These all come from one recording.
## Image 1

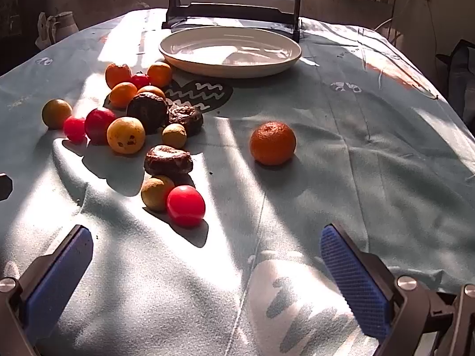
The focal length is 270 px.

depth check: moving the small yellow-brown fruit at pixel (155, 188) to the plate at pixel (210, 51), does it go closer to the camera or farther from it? farther
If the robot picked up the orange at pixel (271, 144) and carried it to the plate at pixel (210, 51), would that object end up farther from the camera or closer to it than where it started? farther
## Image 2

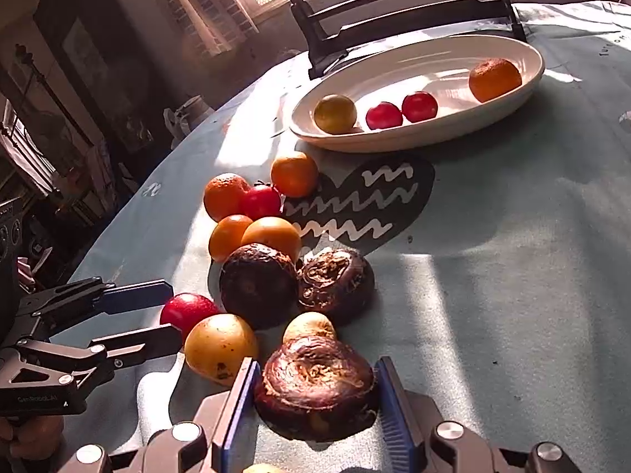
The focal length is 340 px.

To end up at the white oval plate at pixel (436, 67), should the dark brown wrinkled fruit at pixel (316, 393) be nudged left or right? right
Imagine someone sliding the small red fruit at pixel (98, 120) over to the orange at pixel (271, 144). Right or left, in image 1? right
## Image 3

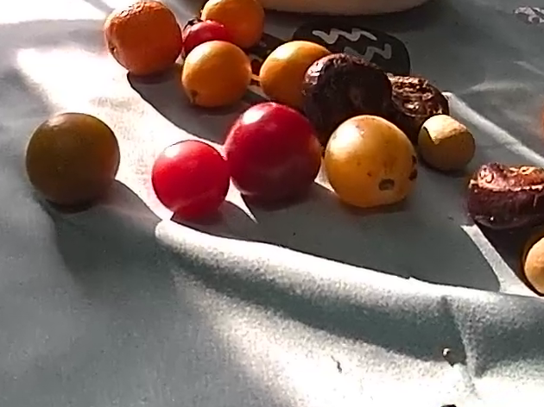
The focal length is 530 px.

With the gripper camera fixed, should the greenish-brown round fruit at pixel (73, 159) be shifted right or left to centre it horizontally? right
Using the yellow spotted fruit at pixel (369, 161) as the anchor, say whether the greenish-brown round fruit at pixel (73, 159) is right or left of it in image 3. left
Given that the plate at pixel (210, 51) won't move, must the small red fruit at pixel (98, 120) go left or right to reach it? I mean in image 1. right
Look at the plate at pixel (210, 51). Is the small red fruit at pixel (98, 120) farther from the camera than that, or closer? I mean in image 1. closer
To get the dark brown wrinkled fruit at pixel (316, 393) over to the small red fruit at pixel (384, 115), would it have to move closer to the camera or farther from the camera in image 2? farther
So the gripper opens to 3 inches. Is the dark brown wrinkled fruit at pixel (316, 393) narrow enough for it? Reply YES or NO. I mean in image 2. YES
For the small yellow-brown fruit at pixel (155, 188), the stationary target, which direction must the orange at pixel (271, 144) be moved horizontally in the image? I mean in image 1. left
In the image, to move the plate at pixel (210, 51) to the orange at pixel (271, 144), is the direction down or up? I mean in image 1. down
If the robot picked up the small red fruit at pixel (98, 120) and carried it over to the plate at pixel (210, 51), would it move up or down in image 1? up
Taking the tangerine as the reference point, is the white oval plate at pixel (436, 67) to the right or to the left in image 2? right
